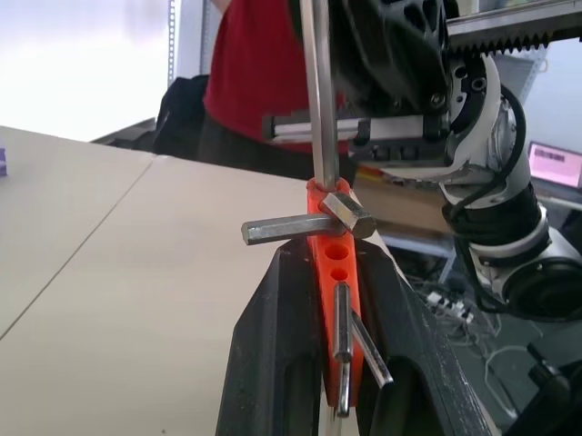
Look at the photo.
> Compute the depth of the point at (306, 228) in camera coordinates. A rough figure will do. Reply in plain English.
Depth: 8 cm.
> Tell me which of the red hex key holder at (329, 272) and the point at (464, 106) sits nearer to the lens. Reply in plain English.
The red hex key holder at (329, 272), by the look of it.
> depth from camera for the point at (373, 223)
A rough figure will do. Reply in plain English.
The camera is 8 cm from the point at (373, 223).
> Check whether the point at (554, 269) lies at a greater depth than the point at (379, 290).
yes
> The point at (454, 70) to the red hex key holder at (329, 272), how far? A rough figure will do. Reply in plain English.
Around 13 cm.
